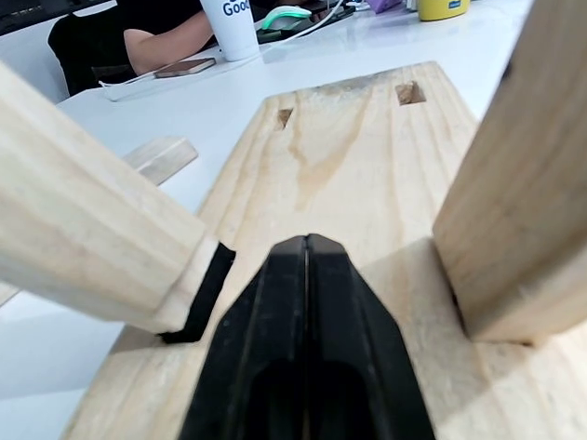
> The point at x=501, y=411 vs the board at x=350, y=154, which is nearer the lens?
the point at x=501, y=411
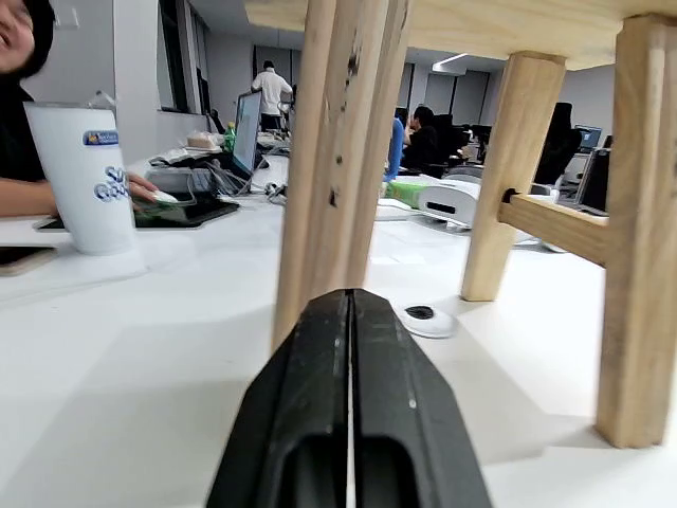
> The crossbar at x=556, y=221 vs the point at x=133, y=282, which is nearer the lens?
the crossbar at x=556, y=221
